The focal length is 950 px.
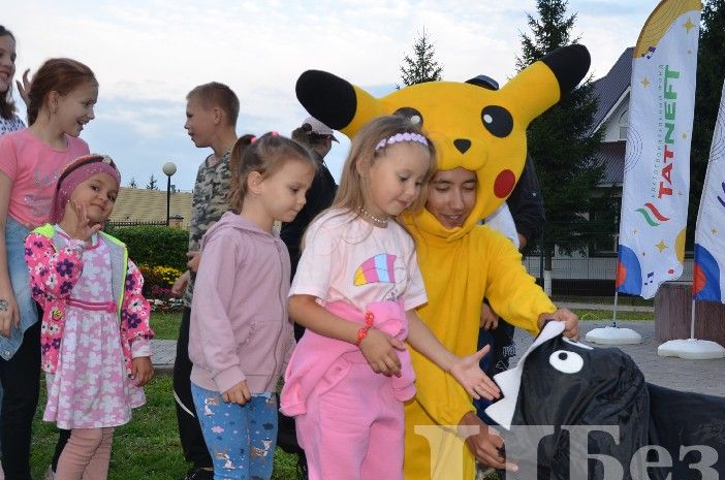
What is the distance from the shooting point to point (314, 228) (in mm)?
3169

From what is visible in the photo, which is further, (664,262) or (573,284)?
(573,284)

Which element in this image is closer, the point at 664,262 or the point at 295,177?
the point at 295,177

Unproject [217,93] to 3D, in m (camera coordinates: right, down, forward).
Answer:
(-0.72, -0.73, 4.82)

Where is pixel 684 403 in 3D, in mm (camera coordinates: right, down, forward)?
(961, 488, 2785)

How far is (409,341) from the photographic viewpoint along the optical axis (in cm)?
330

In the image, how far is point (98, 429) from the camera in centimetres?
403

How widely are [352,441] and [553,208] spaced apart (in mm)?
24585

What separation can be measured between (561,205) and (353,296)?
80.8 feet

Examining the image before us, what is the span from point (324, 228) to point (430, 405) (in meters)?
0.87

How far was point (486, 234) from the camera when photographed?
12.3ft

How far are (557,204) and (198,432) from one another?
76.1ft

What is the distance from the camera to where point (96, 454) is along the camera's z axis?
421 cm

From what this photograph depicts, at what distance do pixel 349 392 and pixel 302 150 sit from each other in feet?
3.02

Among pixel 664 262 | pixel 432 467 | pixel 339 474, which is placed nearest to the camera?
pixel 339 474

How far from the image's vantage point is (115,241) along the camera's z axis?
421 centimetres

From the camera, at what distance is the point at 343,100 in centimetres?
391

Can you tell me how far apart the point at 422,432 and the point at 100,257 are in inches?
60.2

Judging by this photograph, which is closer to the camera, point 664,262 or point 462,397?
point 462,397

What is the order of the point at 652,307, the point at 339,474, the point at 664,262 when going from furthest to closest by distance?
the point at 652,307 → the point at 664,262 → the point at 339,474

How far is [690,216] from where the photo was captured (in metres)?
26.4

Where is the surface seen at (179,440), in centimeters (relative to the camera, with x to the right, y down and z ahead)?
(-115, 126, 612)

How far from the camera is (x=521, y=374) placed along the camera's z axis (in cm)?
293
